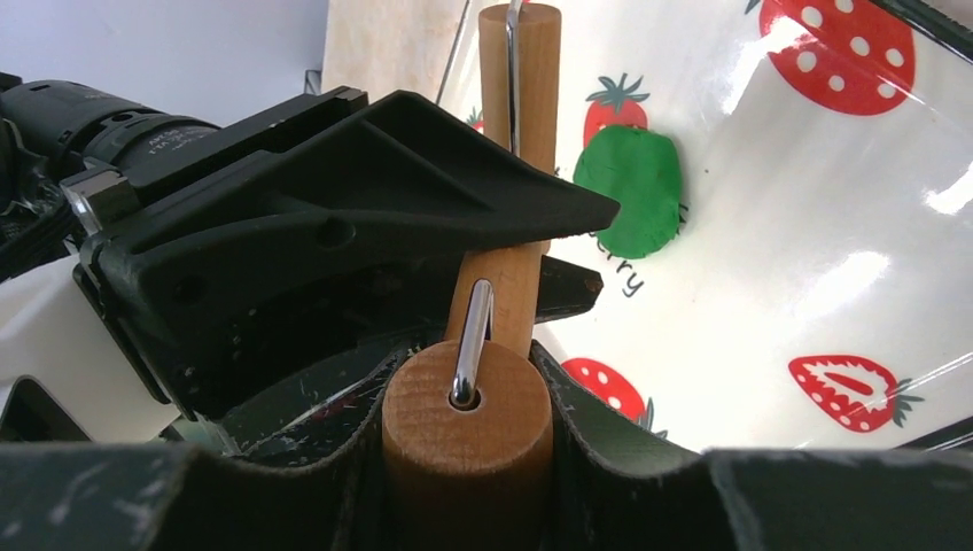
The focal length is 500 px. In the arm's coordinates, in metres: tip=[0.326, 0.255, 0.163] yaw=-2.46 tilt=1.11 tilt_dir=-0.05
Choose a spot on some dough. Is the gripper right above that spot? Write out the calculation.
Dough: pixel (629, 189)
Spot straight below the gripper: (738, 284)
Offset right in the image ≈ -0.059 m
Offset up in the image ≈ 0.040 m
Image right, in the arm's axes = (cos(yaw), sin(yaw)) = (cos(-2.46), sin(-2.46)) = (-0.777, -0.630)
Image up, in the arm's axes = (-sin(yaw), cos(yaw)) = (0.630, -0.777)
Move = offset right * image right + offset up * image up = -0.059 * (-0.777, -0.630) + 0.040 * (0.630, -0.777) = (0.071, 0.006) m
Target = tip + move = (0.326, 0.255) + (0.071, 0.006) = (0.397, 0.261) m
Distance to move = sqrt(0.071^2 + 0.006^2) = 0.071 m
Lined up (within 0.02 m)? 0.071 >= 0.02, so no
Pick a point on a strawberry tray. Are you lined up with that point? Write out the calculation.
Strawberry tray: pixel (803, 264)
Spot straight below the gripper: (738, 284)
Offset right in the image ≈ 0.027 m
Offset up in the image ≈ 0.014 m
Image right, in the arm's axes = (cos(yaw), sin(yaw)) = (cos(-2.46), sin(-2.46)) = (-0.777, -0.630)
Image up, in the arm's axes = (-sin(yaw), cos(yaw)) = (0.630, -0.777)
Move = offset right * image right + offset up * image up = 0.027 * (-0.777, -0.630) + 0.014 * (0.630, -0.777) = (-0.012, -0.028) m
Target = tip + move = (0.326, 0.255) + (-0.012, -0.028) = (0.314, 0.227) m
Distance to move = sqrt((-0.012)^2 + (-0.028)^2) = 0.030 m
Lined up (within 0.02 m)? 0.030 >= 0.02, so no
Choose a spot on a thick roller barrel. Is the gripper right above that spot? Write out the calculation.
Thick roller barrel: pixel (467, 442)
Spot straight below the gripper: (738, 284)
Offset right in the image ≈ 0.056 m (measured parallel to the ground, though from here the point appears left of the landing spot)
Offset up in the image ≈ 0.009 m (measured parallel to the ground, though from here the point appears below the landing spot)
Image right, in the arm's axes = (cos(yaw), sin(yaw)) = (cos(-2.46), sin(-2.46)) = (-0.777, -0.630)
Image up, in the arm's axes = (-sin(yaw), cos(yaw)) = (0.630, -0.777)
Move = offset right * image right + offset up * image up = 0.056 * (-0.777, -0.630) + 0.009 * (0.630, -0.777) = (-0.038, -0.042) m
Target = tip + move = (0.326, 0.255) + (-0.038, -0.042) = (0.288, 0.213) m
Distance to move = sqrt((-0.038)^2 + (-0.042)^2) = 0.057 m
Lined up (within 0.02 m)? 0.057 >= 0.02, so no
